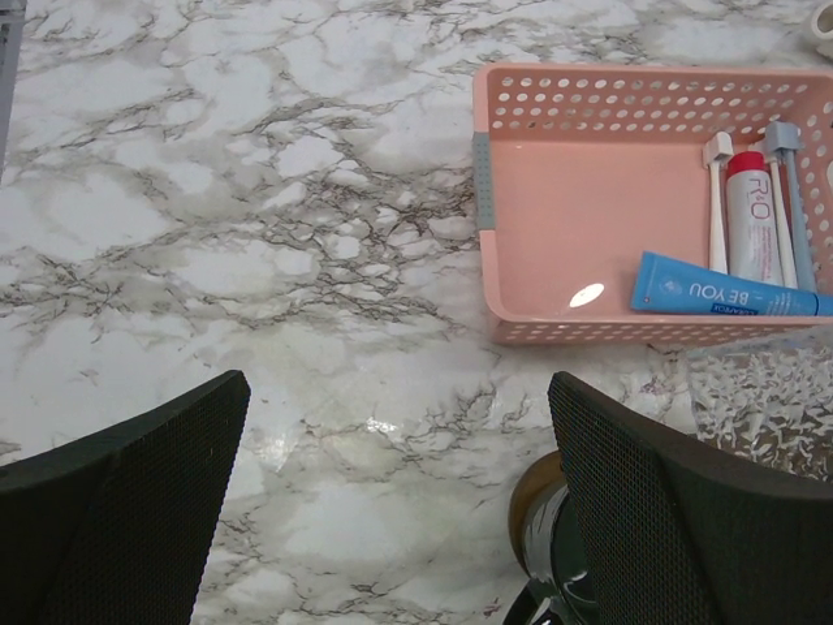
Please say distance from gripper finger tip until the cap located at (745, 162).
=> 42.6 cm
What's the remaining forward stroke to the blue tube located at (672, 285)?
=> 19.1 cm
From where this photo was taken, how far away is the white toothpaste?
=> 41.7 cm
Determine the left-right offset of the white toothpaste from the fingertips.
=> right by 27.9 cm
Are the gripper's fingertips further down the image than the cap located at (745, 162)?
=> yes
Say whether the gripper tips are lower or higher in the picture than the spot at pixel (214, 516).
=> higher
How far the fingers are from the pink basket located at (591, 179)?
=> 37.1 cm
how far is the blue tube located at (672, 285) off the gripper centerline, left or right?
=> right by 20.2 cm
